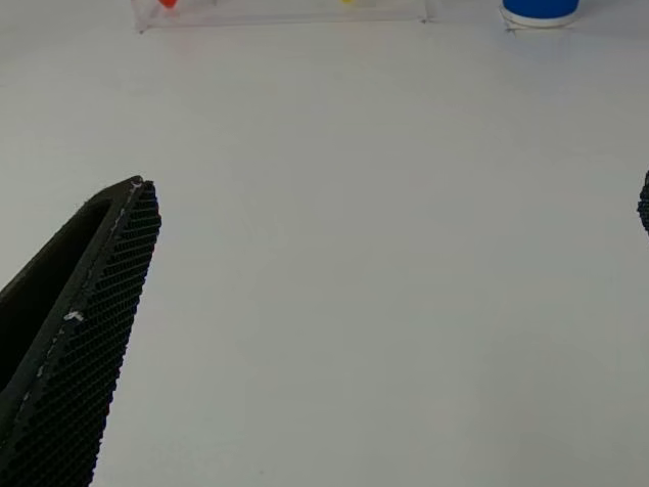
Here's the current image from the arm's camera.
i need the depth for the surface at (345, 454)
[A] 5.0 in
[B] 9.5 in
[B] 9.5 in
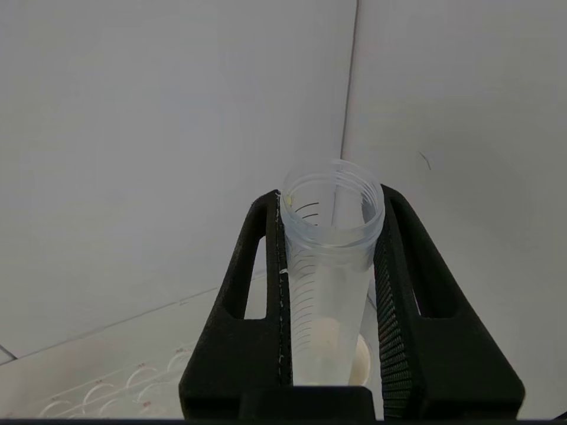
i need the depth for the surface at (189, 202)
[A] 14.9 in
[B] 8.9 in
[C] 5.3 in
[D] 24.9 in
[A] 14.9 in
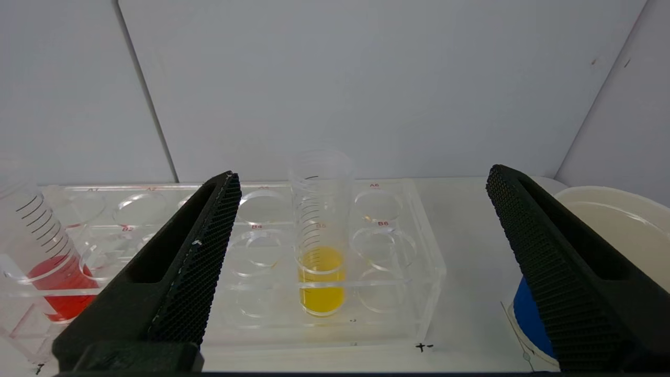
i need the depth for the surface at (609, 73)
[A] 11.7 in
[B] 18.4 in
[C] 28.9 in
[A] 11.7 in
